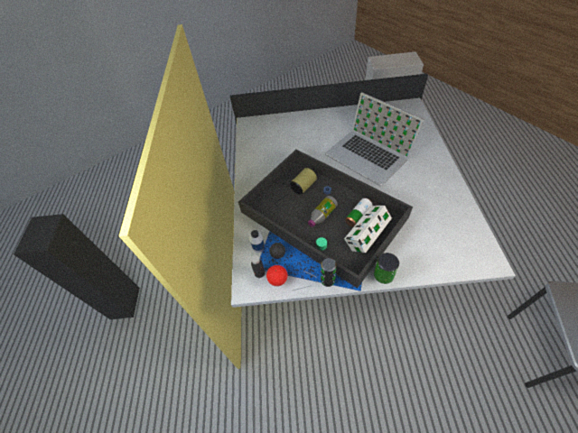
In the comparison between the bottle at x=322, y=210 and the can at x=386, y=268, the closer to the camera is the can.
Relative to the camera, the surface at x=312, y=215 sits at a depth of 137 centimeters.
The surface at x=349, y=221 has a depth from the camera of 135 centimeters.
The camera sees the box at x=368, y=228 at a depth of 126 centimeters.
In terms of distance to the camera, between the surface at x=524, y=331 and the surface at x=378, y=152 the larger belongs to the surface at x=524, y=331.
